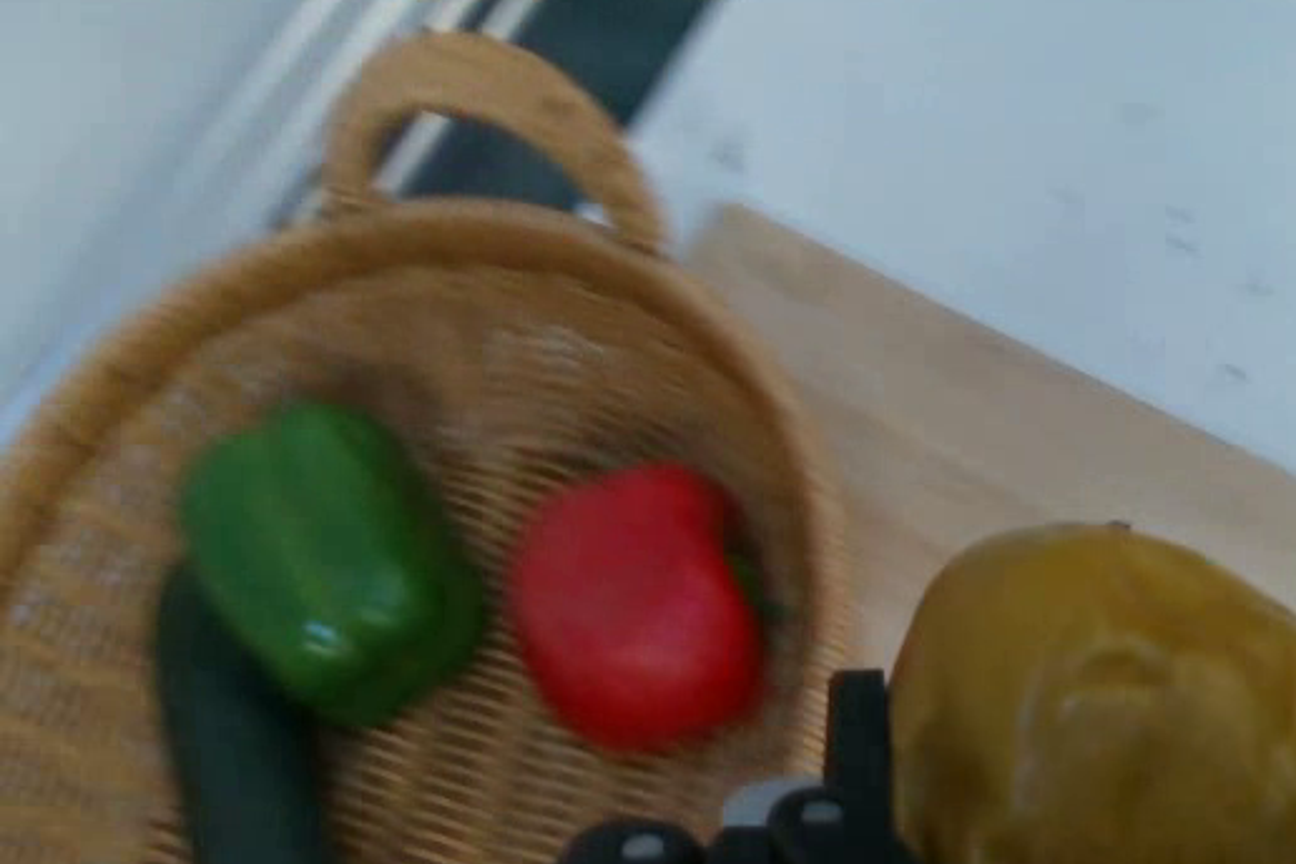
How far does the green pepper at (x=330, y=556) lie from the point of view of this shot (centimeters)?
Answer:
43.4 centimeters
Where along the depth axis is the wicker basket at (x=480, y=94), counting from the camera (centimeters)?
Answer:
41.3 centimeters
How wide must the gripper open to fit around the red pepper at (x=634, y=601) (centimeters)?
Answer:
6.1 centimeters
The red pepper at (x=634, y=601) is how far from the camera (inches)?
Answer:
15.4 inches
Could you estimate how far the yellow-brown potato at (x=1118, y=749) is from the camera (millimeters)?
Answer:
149 millimeters
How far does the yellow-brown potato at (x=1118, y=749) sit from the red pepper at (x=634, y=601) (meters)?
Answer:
0.255 meters
